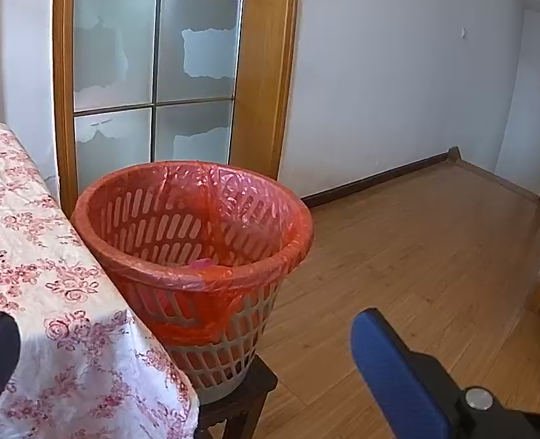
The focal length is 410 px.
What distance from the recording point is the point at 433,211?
254.0 cm

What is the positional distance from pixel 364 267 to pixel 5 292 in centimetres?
169.8

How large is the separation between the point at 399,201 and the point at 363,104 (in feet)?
2.290

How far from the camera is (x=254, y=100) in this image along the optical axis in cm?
185.1

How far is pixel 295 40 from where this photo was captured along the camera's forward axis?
1.694m

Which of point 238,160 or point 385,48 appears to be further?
point 385,48

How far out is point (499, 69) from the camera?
417.5 centimetres

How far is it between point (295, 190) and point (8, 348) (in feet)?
6.789

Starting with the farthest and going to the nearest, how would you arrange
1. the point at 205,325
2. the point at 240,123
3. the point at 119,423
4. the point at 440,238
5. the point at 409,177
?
the point at 409,177 > the point at 440,238 > the point at 240,123 > the point at 205,325 > the point at 119,423

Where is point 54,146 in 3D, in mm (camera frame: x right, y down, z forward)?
(-674, -231, 1133)

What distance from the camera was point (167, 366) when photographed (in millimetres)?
303

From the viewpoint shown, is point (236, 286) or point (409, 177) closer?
point (236, 286)

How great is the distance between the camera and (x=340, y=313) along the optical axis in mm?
1511

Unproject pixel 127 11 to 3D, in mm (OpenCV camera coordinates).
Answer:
(-533, -830, 1376)

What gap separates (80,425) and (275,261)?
24.2 cm

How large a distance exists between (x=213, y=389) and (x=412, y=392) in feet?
1.584

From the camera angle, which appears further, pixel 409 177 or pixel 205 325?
pixel 409 177

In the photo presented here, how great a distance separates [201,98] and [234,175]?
135.8 cm

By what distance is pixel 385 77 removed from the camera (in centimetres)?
233.4

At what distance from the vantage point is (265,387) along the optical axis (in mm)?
600

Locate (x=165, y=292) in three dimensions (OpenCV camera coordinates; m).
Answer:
(-0.096, 0.069, 0.367)

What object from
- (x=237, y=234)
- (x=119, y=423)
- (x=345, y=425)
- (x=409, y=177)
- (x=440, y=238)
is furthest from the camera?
(x=409, y=177)

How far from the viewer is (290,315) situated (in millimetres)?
1461
